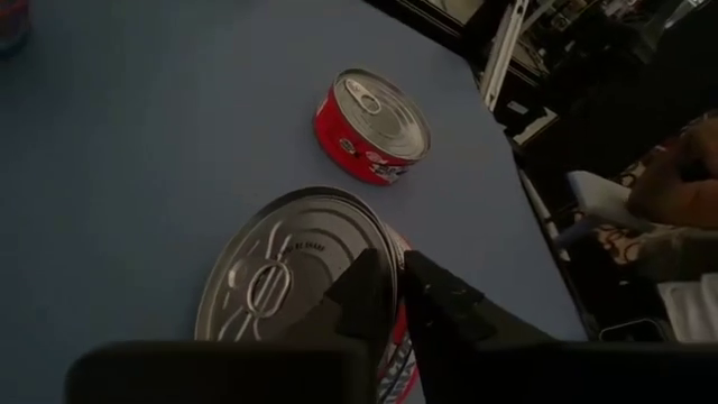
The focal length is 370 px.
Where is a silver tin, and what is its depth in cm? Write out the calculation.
Location: (385, 117)
Endpoints: (339, 75), (425, 153)
Span in the image = √((425 − 339)² + (153 − 75)²) = 116 px
Physical span ≈ 8.2 cm
Depth = focal length × physical span ÷ span in the image = 370 × 8.2 ÷ 116 = 26.2 cm
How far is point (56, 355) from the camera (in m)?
0.122
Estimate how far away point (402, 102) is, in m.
0.282
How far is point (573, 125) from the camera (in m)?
2.155
